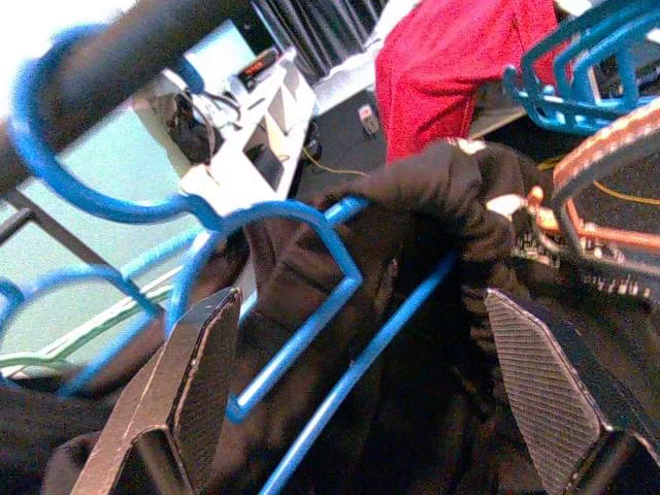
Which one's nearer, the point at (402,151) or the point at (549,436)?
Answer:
The nearer one is the point at (549,436).
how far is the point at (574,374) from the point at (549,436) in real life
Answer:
Looks like 1.5 centimetres.
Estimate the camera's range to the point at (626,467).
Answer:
It's roughly 6.7 centimetres from the lens.
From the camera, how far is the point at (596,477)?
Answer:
Roughly 7.0 centimetres from the viewpoint.
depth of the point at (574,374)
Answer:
Depth: 7.5 centimetres.
